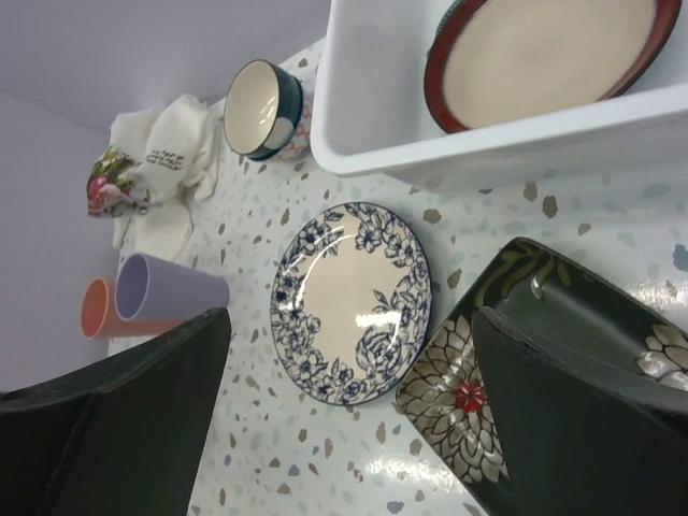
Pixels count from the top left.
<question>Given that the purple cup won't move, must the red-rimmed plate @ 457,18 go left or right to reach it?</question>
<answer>Left</answer>
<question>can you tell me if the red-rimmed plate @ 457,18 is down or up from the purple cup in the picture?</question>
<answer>Up</answer>
